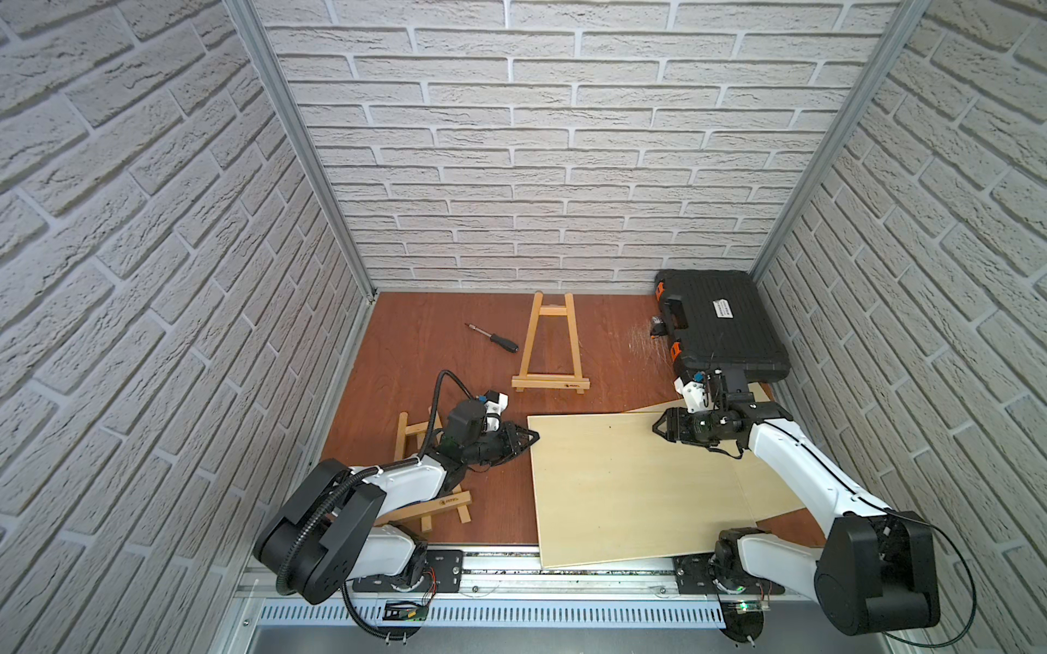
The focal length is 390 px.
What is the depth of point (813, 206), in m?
0.978
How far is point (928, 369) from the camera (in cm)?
68.0
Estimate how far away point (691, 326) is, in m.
1.071
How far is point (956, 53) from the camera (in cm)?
63.8
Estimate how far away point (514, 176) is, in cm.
97.9
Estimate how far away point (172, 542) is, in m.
0.599
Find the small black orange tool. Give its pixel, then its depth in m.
(658, 328), 1.131 m
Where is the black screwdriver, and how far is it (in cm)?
(507, 345), 109.0 cm
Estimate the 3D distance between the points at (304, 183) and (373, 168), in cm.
15.8
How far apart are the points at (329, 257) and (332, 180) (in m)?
0.194
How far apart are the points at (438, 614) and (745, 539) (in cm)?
55.1
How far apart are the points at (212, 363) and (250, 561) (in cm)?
40.9
